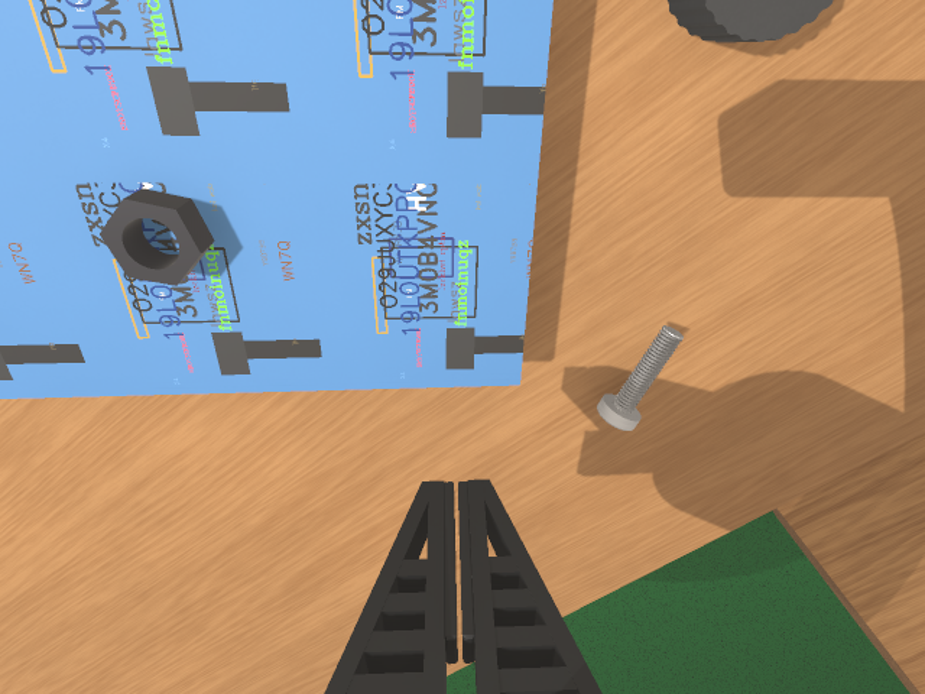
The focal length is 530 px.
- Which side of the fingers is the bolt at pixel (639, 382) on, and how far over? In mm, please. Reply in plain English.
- The side-to-side move that centers the gripper on the bolt at pixel (639, 382) is 65 millimetres to the right.
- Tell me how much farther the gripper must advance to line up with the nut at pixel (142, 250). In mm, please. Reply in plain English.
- The axial distance from the jaws to the nut at pixel (142, 250) is 45 millimetres.
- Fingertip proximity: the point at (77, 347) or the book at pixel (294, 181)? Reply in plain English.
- Between the point at (77, 347) and the book at pixel (294, 181), the closer to the fingers is the book at pixel (294, 181).
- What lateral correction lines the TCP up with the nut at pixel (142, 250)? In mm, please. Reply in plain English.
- The left/right gap between the gripper fingers and the nut at pixel (142, 250) measures 76 millimetres to the left.
